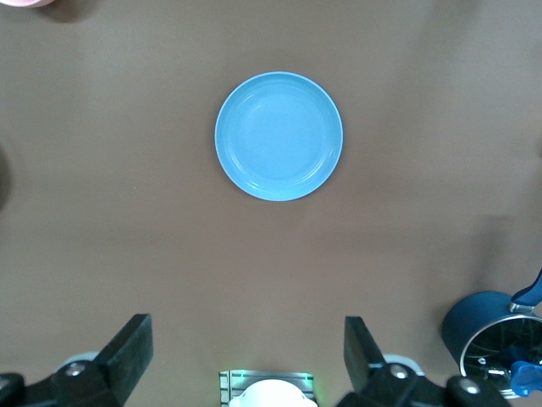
What's the blue plate's width?
20.1 cm
At what distance from the camera does the blue plate appear?
52.3 cm
